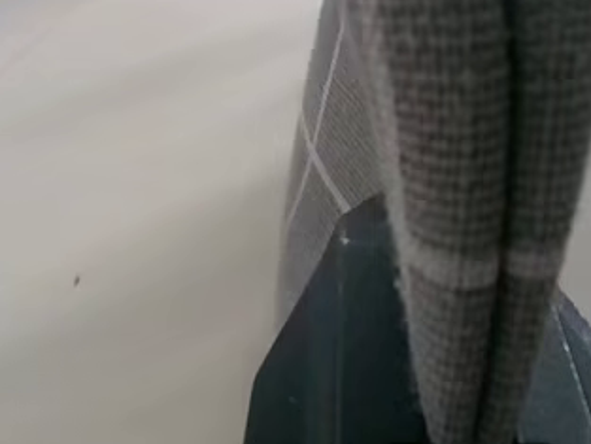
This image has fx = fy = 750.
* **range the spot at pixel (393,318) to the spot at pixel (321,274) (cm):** 0.9
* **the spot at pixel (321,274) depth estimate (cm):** 7.3
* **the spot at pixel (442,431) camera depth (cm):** 6.0
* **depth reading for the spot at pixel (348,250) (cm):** 7.6
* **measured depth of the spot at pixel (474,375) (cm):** 5.9
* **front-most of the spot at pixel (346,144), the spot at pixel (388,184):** spot at pixel (388,184)
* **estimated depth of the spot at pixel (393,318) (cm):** 6.9
